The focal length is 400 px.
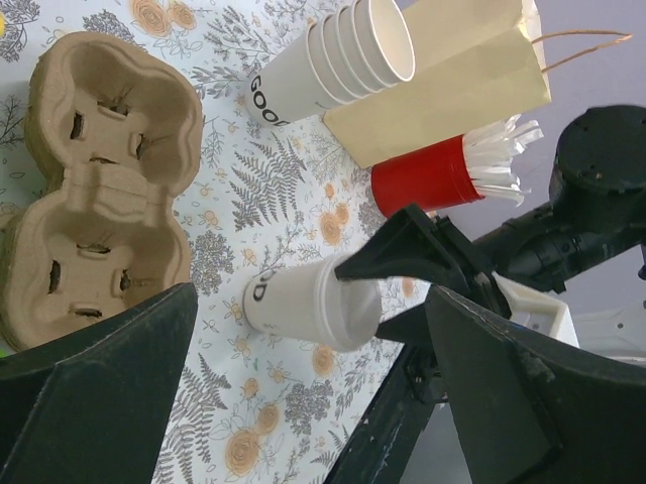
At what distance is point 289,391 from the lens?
1.418 ft

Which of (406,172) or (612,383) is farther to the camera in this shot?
(406,172)

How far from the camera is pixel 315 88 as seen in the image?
39.5 centimetres

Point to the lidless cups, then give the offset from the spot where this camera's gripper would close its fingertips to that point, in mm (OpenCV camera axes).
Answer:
(333,61), offset (19, -191, 220)

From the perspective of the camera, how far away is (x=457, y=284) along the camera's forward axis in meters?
0.247

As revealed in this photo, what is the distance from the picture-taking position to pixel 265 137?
0.475 m

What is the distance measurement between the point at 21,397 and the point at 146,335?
0.149 ft

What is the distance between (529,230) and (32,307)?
0.320 meters

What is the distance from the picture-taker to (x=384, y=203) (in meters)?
0.646

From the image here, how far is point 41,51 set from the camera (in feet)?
0.980

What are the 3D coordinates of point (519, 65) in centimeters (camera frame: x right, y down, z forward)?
(22.8, -20.2, 43.7)

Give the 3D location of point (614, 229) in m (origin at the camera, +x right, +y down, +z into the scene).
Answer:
(0.184, -0.010, 0.240)

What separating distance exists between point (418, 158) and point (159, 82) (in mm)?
407

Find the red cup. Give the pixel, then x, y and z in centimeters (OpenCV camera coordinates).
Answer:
[429, 176], at (17.0, -10.2, 58.7)

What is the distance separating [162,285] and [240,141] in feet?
0.736

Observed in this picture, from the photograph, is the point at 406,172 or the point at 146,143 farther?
the point at 406,172

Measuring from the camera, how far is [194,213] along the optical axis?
37.9 cm

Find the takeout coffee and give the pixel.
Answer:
(298, 304)

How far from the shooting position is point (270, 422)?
40.4 cm

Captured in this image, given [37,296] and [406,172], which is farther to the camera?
[406,172]
